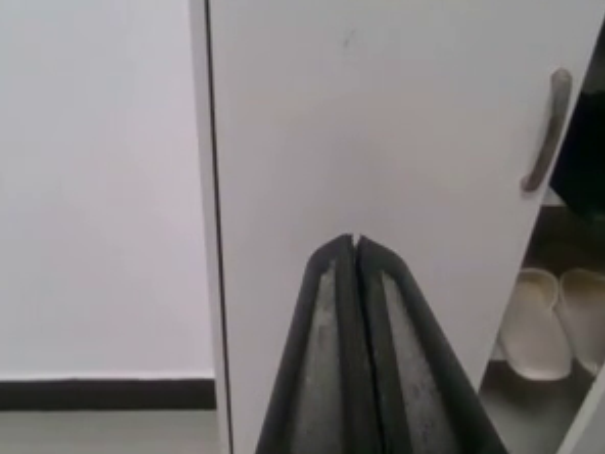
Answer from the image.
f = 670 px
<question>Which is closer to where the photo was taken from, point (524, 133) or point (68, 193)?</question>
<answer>point (524, 133)</answer>
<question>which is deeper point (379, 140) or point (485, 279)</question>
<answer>point (485, 279)</answer>
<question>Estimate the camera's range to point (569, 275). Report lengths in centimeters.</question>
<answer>69.6 centimetres</answer>
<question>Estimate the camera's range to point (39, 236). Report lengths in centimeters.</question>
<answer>75.3 centimetres</answer>
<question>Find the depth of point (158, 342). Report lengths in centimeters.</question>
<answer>86.6 centimetres</answer>
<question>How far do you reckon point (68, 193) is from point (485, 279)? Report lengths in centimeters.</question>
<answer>45.3 centimetres</answer>
